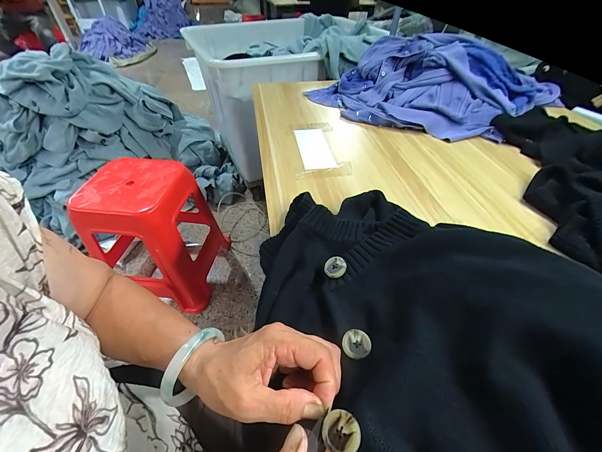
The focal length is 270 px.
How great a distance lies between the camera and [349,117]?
32.32 inches

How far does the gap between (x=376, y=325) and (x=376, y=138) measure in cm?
60.5

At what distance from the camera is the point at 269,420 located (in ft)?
0.631

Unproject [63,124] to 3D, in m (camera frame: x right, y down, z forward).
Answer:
(-1.084, -0.464, 1.229)

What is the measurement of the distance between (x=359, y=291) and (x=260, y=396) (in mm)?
140

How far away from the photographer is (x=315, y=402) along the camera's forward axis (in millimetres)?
203

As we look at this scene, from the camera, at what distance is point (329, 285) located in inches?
12.11

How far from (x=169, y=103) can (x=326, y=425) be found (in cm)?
181.8

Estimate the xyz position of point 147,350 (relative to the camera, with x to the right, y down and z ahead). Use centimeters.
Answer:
(-14.7, 12.0, 26.0)

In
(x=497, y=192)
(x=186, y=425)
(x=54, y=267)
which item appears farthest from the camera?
(x=497, y=192)

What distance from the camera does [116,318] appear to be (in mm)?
282

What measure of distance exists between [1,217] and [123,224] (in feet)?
2.478

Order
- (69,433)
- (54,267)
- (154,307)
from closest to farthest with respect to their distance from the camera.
(69,433) → (54,267) → (154,307)

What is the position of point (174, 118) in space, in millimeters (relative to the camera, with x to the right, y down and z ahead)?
(-763, -648, 1625)

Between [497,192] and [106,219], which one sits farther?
[106,219]

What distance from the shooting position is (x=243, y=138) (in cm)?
122.8

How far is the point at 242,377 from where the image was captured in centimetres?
20.2

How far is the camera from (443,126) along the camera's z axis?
2.494ft

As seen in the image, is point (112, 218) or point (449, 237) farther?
point (112, 218)

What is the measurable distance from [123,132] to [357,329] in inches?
62.72

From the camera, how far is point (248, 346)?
21.6 cm

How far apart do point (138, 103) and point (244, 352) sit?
1599mm
